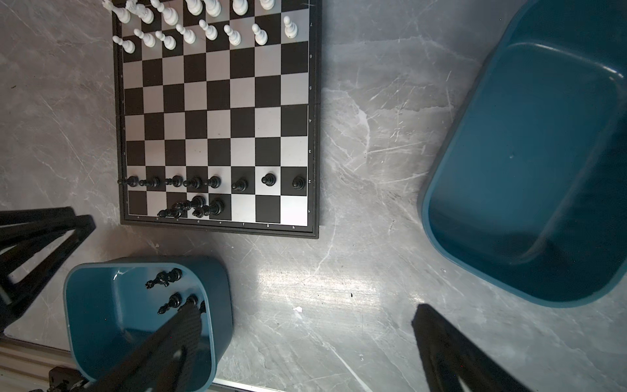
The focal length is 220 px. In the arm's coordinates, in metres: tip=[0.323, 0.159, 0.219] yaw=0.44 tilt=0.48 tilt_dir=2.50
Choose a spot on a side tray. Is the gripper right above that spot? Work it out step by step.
Side tray: pixel (528, 170)
Spot straight below the gripper: (340, 222)
Offset right in the image: about 0.207 m
Offset up in the image: about 0.064 m
Image right, in the arm's axes = (cos(yaw), sin(yaw)) = (cos(0.44), sin(0.44)) = (0.905, 0.426)
Image up, in the arm's axes = (-sin(yaw), cos(yaw)) = (-0.426, 0.905)
Move = offset right * image right + offset up * image up = 0.207 * (0.905, 0.426) + 0.064 * (-0.426, 0.905) = (0.160, 0.146) m
Goal = tip + move = (0.323, 0.159) + (0.160, 0.146) = (0.483, 0.305) m
Length of the move = sqrt(0.160^2 + 0.146^2) = 0.217 m
Lined up (within 0.02 m)? 0.217 >= 0.02, so no
